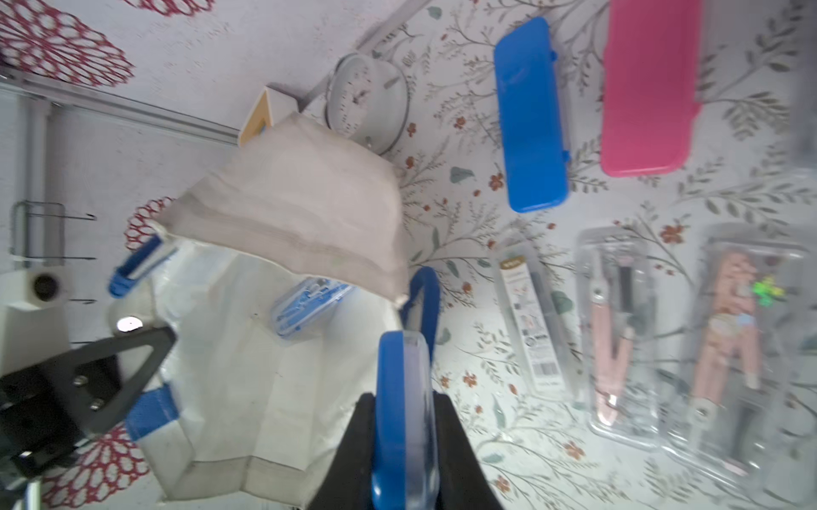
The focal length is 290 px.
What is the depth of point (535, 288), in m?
0.253
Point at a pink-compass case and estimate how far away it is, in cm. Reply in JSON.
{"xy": [651, 54], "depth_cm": 20.2}
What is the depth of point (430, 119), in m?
0.356
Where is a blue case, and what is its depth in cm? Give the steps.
Location: (537, 156)
Edge pixels: (521, 26), (542, 208)
Apparent span = sqrt((542 - 521)^2 + (208 - 26)^2) = 183 px
True span: about 16.5 cm
Distance = focal length * true span / apparent span = 290 * 16.5 / 183 = 26.1 cm
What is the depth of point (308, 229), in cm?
20.9
